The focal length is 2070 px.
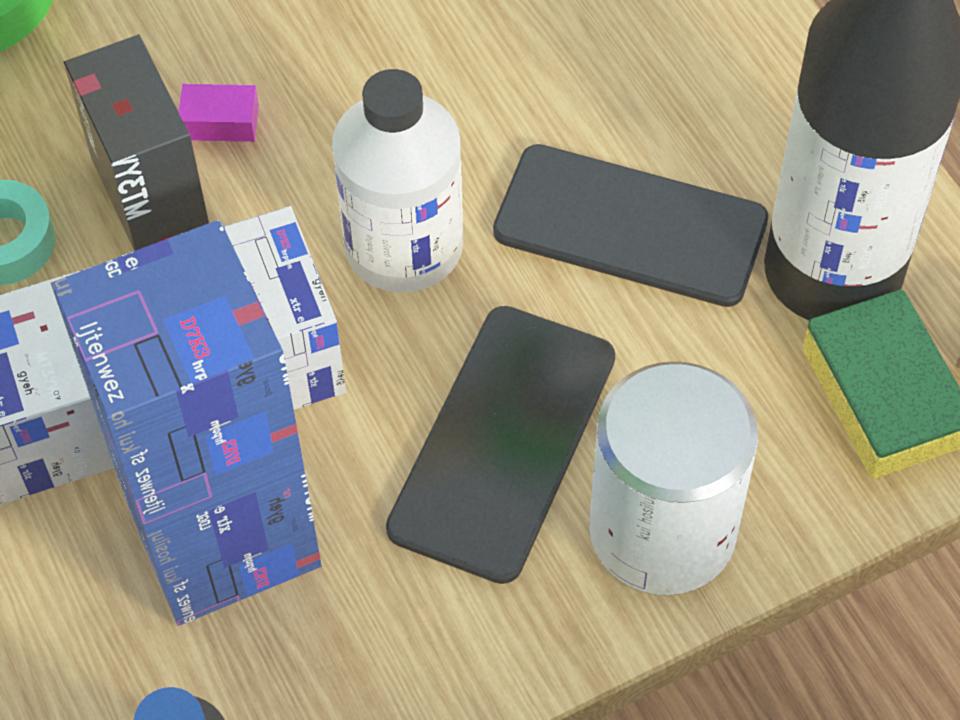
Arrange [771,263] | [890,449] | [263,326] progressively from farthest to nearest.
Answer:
[771,263]
[890,449]
[263,326]

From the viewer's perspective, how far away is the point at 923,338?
1.067m

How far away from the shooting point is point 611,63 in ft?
3.931

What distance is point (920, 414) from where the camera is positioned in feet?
3.425

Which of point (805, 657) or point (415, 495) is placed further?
point (805, 657)

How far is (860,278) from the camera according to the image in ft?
3.494

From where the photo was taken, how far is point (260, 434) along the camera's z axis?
90.3cm

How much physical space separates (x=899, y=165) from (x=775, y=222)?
110 millimetres

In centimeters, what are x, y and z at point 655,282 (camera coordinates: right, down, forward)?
(9.4, -4.2, 111.3)

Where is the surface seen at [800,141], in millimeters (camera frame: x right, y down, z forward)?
(156, -106, 1004)

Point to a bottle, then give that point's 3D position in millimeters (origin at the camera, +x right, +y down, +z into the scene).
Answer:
[399,185], at (-40, -88, 1039)

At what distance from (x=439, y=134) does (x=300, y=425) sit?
0.553ft

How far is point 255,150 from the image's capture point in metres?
1.169

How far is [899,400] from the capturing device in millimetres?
1048

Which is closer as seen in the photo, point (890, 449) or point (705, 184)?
point (890, 449)

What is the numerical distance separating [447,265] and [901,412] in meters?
0.254

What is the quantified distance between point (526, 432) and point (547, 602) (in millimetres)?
92

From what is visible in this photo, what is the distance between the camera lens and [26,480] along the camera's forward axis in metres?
1.044
